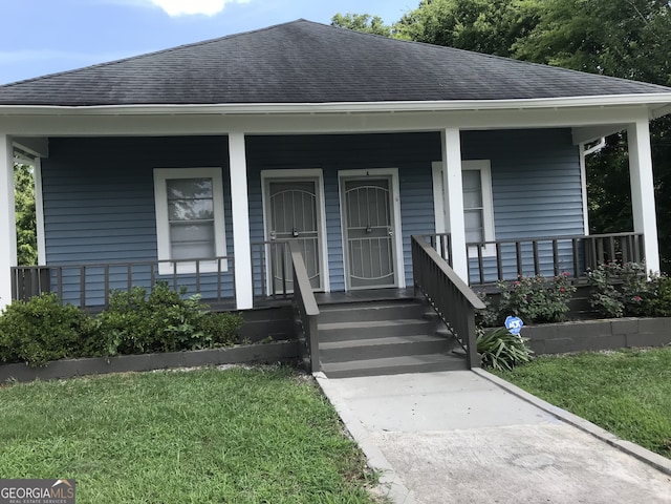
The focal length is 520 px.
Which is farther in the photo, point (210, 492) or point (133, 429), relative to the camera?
point (133, 429)

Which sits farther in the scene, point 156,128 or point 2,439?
point 156,128

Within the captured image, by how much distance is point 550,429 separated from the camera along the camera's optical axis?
375 cm

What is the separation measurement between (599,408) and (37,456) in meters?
4.12

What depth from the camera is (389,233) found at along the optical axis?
8516 millimetres

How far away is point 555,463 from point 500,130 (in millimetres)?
6686

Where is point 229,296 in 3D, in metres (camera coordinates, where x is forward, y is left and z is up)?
(8.08, 1.65, -0.69)

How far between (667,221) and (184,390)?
38.7 ft

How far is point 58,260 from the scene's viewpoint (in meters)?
7.67

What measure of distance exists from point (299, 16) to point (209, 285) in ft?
21.0

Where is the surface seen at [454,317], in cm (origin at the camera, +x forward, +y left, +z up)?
(582, -133, -73)

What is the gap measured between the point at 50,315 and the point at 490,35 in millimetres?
16812

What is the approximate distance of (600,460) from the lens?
321 centimetres

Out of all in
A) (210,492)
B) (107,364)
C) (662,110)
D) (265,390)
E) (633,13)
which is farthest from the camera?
(633,13)

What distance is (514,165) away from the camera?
8797 millimetres

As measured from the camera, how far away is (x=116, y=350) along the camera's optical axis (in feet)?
19.0

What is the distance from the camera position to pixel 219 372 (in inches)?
218

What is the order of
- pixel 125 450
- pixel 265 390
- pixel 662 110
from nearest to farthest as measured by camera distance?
pixel 125 450 < pixel 265 390 < pixel 662 110

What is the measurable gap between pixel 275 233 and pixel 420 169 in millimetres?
2628

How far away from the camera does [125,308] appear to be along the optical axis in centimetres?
592

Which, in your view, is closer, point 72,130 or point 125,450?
point 125,450

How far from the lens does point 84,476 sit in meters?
3.02

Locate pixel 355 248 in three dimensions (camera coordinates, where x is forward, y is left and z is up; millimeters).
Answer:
(8469, -333, 60)
